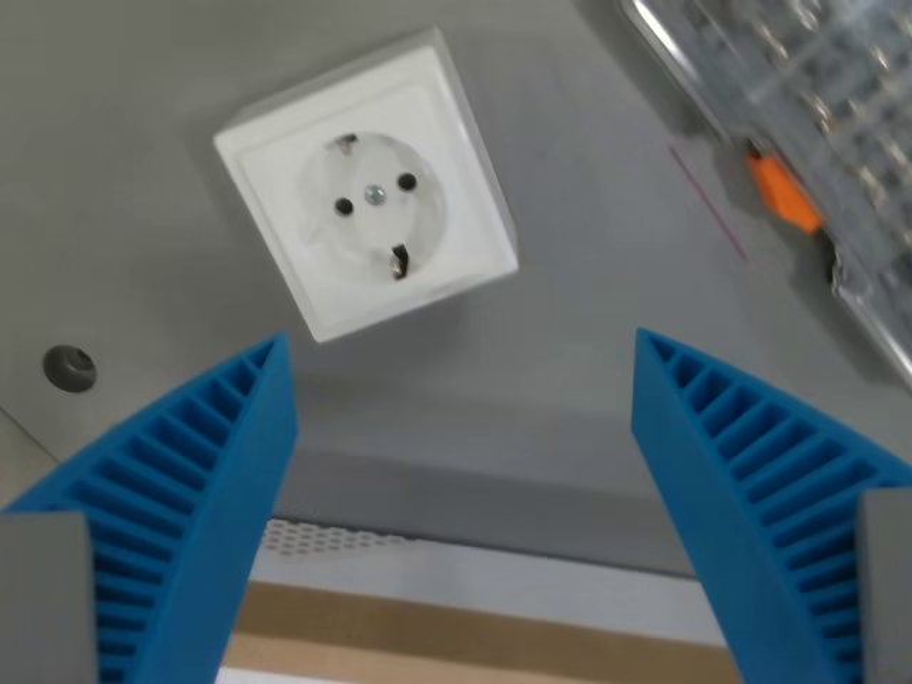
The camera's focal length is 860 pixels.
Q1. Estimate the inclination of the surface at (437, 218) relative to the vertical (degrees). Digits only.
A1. 24

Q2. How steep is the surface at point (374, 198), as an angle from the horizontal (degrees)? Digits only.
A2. 3

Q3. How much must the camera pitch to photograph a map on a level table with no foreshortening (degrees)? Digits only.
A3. 23

